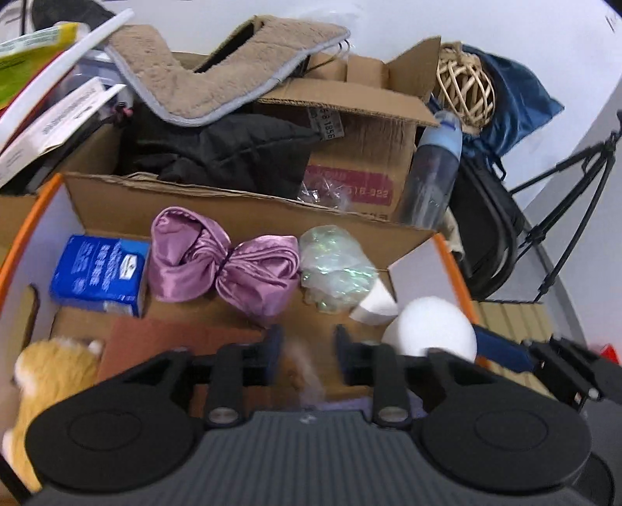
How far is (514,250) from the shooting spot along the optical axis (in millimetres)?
296

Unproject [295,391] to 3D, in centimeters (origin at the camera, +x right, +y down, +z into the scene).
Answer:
(-1.0, 9.1, 18.7)

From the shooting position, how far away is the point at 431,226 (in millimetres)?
359

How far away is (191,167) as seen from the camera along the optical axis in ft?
0.703

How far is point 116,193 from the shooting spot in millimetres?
169

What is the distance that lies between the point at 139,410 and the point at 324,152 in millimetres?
353

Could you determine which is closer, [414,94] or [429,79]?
[429,79]

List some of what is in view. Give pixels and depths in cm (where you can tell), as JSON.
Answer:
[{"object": "yellow plush toy", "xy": [51, 373]}, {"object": "bottle", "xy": [435, 164], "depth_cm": 36.5}, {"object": "wicker ball", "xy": [464, 90], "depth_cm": 47.0}, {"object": "tripod", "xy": [578, 189]}, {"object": "blue tissue pack", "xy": [99, 274], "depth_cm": 15.9}, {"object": "bigger cardboard box", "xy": [365, 155], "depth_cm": 35.9}]

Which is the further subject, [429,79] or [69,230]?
[429,79]

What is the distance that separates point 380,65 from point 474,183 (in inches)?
12.70

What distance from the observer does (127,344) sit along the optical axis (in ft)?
0.439

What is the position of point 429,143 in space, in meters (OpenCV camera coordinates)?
(0.173, -0.168, 0.368)

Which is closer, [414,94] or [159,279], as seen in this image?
[159,279]

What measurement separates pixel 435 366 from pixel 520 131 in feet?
2.249

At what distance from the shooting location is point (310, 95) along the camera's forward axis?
265mm

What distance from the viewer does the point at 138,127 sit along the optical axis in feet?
0.732

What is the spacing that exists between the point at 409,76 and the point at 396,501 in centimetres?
50.6

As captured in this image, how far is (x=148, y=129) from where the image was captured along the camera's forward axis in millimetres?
216
